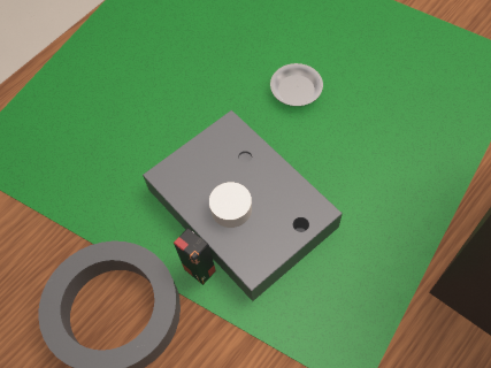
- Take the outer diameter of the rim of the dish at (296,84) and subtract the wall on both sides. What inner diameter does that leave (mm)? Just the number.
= 47
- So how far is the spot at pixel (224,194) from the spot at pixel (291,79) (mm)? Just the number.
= 172
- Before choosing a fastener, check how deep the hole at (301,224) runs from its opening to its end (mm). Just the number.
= 22
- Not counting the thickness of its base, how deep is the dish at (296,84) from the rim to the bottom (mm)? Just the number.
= 8
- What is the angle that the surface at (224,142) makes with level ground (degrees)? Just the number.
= 0
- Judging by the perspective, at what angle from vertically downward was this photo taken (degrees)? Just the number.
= 29
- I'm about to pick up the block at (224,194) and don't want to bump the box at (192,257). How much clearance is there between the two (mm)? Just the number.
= 6
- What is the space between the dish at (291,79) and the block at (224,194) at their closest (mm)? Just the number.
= 50
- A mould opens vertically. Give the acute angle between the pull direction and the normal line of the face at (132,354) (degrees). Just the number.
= 0
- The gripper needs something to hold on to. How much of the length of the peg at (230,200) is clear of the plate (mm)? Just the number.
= 16
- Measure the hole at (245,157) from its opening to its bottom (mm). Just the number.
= 4
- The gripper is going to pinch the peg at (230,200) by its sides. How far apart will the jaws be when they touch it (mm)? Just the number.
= 35
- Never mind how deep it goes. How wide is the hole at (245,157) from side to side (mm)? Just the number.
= 13
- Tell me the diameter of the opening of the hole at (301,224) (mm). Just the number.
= 14
